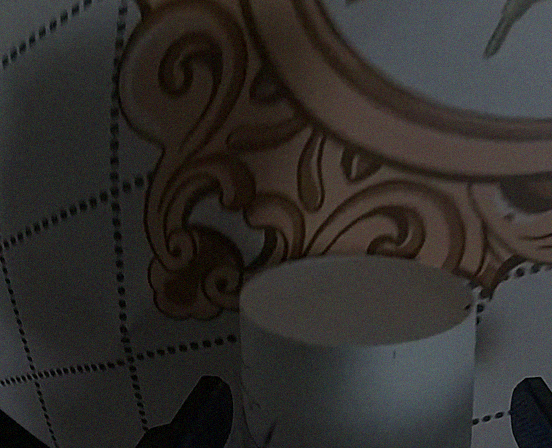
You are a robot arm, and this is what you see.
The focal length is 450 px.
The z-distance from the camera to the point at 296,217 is 0.10 m.
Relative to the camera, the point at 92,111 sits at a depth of 0.10 m.
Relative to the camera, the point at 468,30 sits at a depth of 0.08 m.
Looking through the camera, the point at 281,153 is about 0.10 m away.
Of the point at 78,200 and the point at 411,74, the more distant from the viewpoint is the point at 78,200.
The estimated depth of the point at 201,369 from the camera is 0.13 m.
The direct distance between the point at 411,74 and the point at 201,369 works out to 0.10 m.
